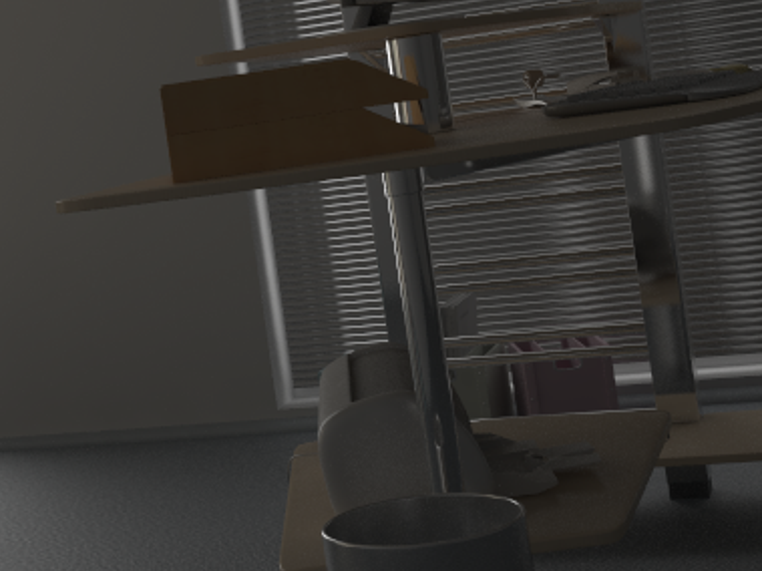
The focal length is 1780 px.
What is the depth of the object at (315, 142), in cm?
219.3
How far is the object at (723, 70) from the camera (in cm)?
302.5
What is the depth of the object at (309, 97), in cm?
219.3
